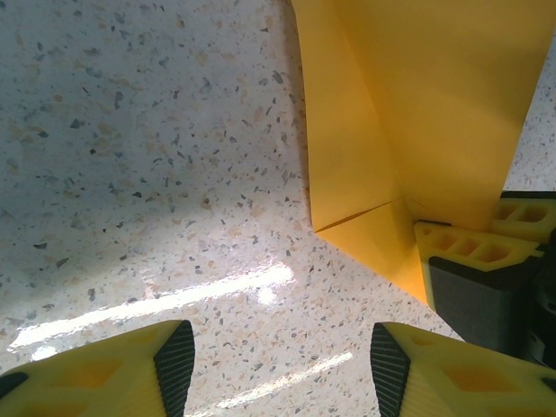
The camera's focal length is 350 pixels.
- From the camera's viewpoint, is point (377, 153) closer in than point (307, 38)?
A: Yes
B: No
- B
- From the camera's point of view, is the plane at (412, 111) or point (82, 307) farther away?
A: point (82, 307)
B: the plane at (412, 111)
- B
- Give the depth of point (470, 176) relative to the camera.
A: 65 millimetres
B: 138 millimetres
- B
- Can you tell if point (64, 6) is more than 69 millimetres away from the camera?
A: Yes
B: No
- A
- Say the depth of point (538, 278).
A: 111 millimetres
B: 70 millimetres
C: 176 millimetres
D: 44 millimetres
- A
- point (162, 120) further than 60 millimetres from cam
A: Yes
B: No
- A
